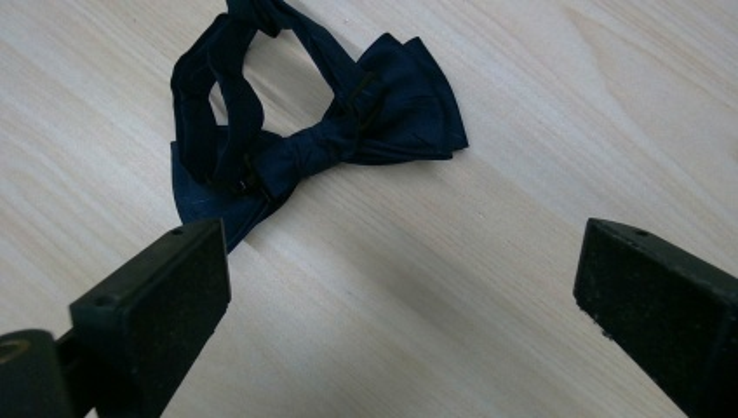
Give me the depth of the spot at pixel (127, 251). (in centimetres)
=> ~16.0 centimetres
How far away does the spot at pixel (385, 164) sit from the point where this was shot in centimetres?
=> ~15.0 centimetres
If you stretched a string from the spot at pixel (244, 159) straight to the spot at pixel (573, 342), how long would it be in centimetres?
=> ~14.8 centimetres
